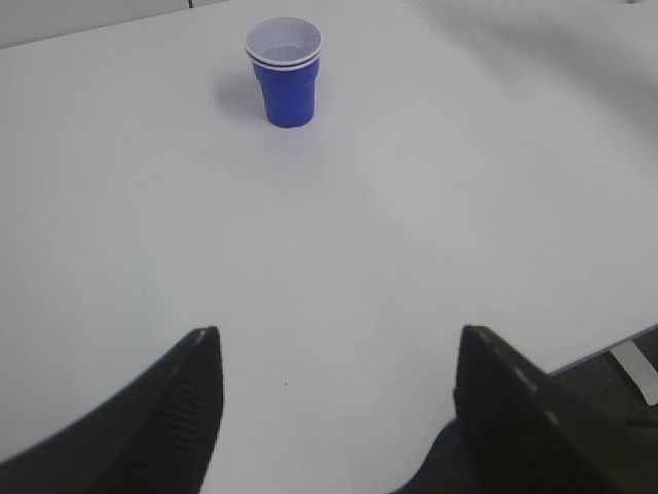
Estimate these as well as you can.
The distance from the camera to the spot at pixel x=379, y=101 comes out to 54 cm.
The spot at pixel x=388, y=263 has a depth from the camera of 43 cm.
When the spot at pixel x=536, y=259 and the spot at pixel x=472, y=55 are compared by camera distance, the farther is the spot at pixel x=472, y=55.
The spot at pixel x=650, y=463 and the spot at pixel x=206, y=120 differ in depth, and the closer of them is the spot at pixel x=650, y=463.
